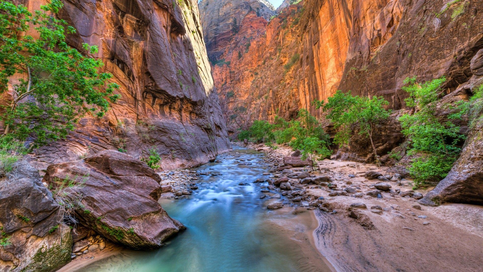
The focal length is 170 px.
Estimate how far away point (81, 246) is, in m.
3.717
